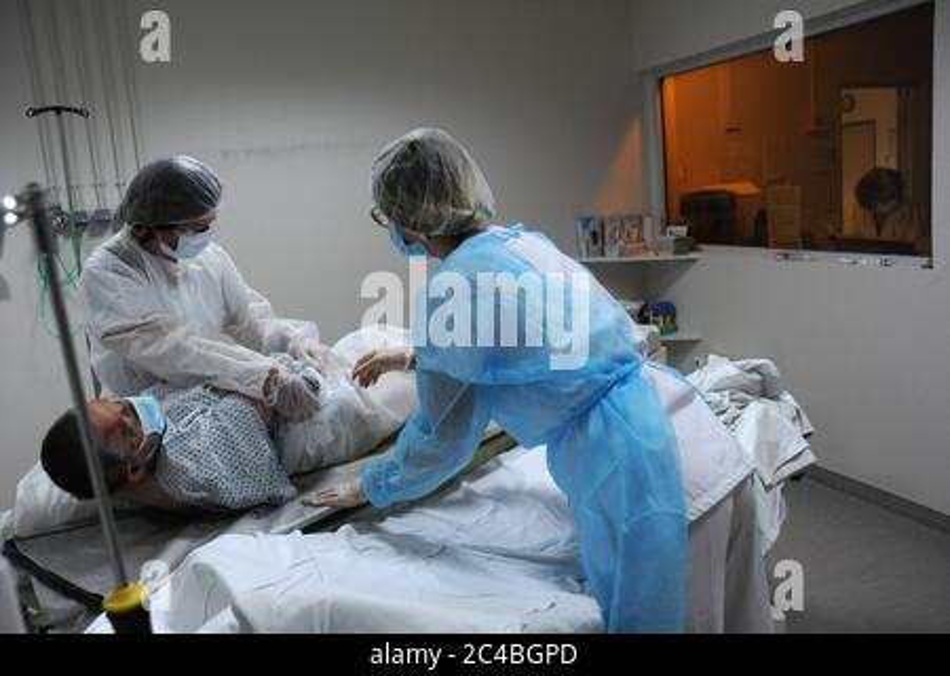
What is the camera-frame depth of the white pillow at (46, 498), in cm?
166.5
